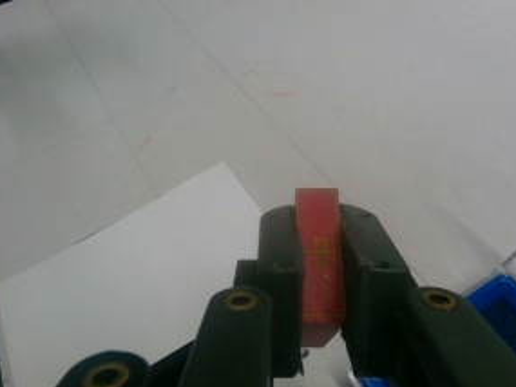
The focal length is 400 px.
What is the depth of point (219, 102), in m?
0.29
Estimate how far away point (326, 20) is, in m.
0.33
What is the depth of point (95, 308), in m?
0.20
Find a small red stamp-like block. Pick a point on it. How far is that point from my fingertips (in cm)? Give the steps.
Where the fingertips would meet: pixel (311, 239), depth ≈ 11.2 cm
Small red stamp-like block: pixel (315, 201), depth ≈ 10.5 cm
Ahead = object depth − fingertip depth = 10.5 − 11.2 = -0.7 cm
Right of the fingertips ≈ 0.1 cm
Down from the fingertips ≈ -1.0 cm
Straight-line distance = √(ahead² + right² + down²) = √((-0.7)² + 0.1² + (-1.0)²) = 1.2 cm
